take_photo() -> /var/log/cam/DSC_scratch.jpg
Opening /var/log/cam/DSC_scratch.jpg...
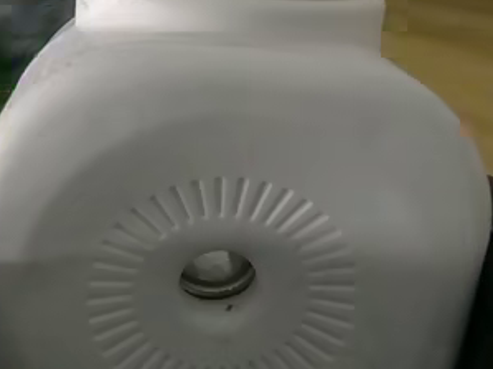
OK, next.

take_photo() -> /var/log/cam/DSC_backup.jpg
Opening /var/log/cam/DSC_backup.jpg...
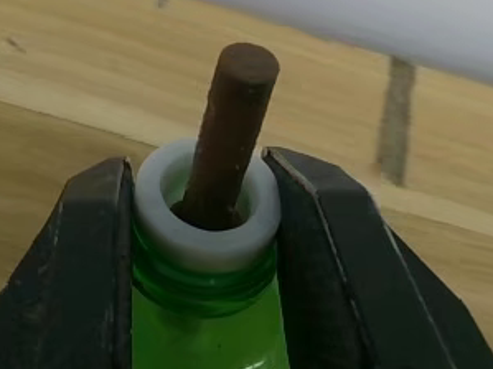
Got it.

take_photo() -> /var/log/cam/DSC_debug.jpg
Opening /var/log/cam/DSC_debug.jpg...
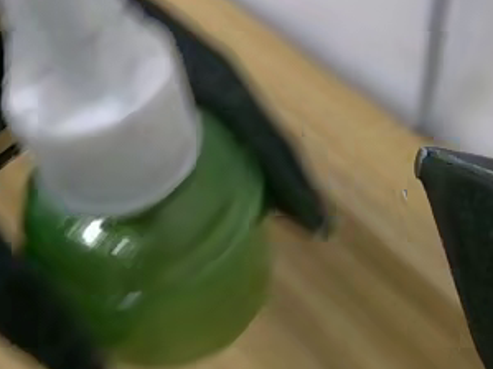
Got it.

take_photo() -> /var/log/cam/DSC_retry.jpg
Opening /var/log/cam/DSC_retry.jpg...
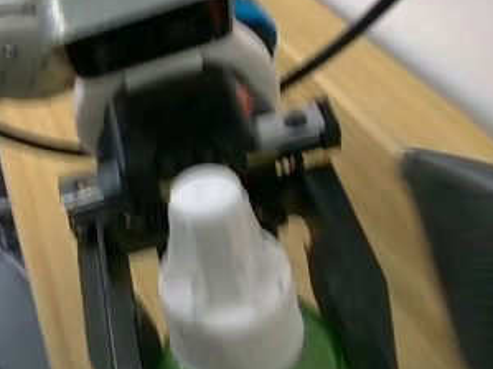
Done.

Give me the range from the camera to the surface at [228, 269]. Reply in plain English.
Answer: Its depth is about 0.111 meters.
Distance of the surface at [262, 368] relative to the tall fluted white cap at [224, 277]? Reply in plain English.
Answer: ~0.021 meters
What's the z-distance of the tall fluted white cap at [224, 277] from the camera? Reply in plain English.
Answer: Around 0.112 meters.
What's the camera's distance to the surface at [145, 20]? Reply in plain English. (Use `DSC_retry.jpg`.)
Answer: Close to 0.141 meters.
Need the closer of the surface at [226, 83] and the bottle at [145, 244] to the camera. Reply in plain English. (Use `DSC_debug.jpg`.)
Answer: Going with the bottle at [145, 244].
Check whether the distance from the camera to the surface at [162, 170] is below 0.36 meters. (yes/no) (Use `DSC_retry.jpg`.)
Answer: Yes.
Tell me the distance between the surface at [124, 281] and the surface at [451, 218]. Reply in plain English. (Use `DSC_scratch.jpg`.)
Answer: ~0.035 meters
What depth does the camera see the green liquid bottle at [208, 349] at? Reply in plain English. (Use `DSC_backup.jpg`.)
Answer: Around 0.096 meters.
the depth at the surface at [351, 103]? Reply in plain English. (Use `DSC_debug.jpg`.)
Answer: About 0.310 meters.
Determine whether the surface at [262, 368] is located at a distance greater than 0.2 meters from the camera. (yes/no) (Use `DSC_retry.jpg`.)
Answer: No.
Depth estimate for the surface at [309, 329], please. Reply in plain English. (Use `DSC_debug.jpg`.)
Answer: Looks like 0.254 meters.
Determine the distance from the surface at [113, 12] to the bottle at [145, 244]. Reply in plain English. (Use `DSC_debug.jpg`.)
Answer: Around 0.040 meters.
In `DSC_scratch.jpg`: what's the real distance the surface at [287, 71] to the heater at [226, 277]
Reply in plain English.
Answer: Looks like 0.025 meters.
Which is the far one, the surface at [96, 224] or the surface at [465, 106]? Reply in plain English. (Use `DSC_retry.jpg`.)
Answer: The surface at [465, 106], it's more distant.
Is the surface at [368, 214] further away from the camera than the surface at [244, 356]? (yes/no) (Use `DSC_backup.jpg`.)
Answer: No.
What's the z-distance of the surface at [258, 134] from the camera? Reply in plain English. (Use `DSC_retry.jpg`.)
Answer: Roughly 0.177 meters from the viewpoint.
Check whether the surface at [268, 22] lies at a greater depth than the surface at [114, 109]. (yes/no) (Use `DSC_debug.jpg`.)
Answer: Yes.
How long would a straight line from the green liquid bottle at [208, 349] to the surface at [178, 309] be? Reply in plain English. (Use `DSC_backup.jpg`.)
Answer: The distance is about 0.010 meters.
